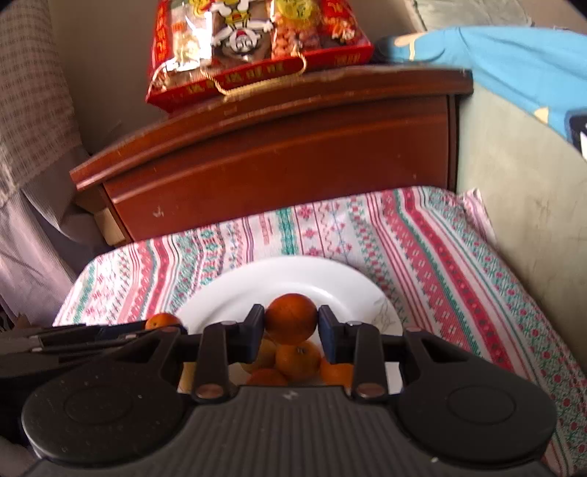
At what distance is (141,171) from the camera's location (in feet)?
0.891

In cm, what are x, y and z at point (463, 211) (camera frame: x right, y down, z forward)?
(21.8, -4.5, 29.2)

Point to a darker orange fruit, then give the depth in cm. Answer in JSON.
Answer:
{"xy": [291, 318], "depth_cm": 13.0}

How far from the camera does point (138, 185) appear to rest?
28.2 centimetres

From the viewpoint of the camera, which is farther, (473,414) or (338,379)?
(338,379)

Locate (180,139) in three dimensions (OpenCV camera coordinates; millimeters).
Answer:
(-110, -109, 244)

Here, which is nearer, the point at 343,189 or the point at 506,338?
the point at 506,338

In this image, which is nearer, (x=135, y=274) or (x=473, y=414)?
(x=473, y=414)

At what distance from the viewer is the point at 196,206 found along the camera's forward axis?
0.308 metres

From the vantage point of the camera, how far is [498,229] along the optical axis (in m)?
0.253

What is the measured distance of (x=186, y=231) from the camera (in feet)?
1.055

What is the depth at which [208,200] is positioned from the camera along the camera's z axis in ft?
0.996

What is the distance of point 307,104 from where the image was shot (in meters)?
0.235

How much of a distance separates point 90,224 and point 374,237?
511mm

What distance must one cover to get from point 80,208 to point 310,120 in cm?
48.2

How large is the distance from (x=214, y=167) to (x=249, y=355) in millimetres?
235

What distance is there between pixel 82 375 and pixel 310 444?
5.9cm

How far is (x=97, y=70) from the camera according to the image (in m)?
0.476
